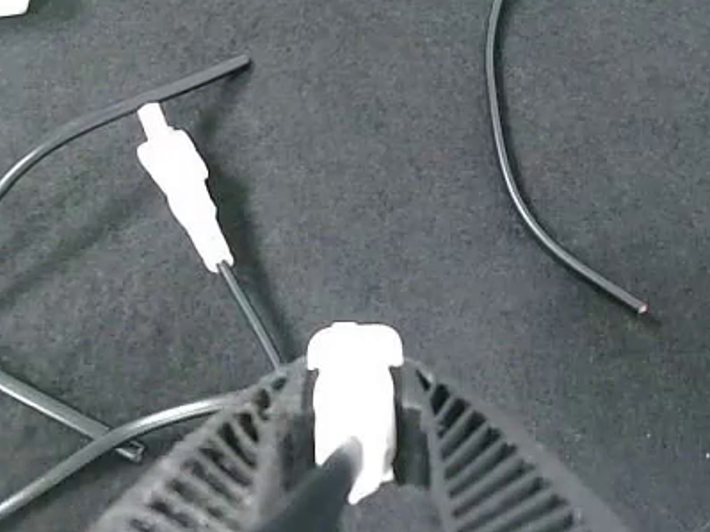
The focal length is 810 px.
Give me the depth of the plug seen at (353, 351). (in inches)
5 inches
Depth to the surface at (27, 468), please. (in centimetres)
23 centimetres
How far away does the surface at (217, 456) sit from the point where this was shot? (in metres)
0.11 metres
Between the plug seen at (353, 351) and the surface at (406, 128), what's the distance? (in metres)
0.12 metres
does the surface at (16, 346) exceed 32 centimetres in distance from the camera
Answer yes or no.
No
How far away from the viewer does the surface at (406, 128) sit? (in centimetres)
24 centimetres
